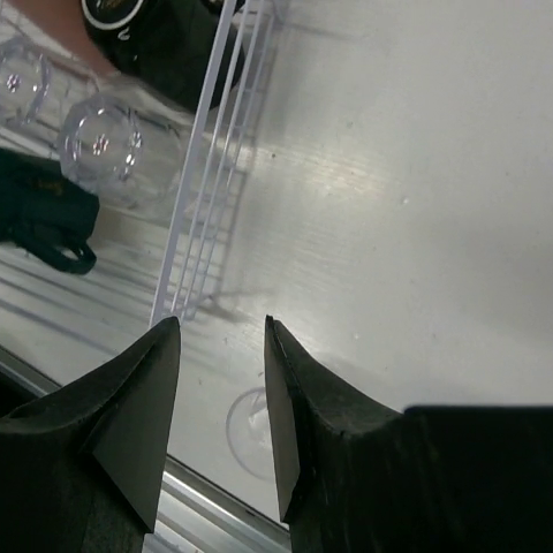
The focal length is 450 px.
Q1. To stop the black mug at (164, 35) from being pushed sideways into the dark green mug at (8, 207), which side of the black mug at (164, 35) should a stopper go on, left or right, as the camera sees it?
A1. left

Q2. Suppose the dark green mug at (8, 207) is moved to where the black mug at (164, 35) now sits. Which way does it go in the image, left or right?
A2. right

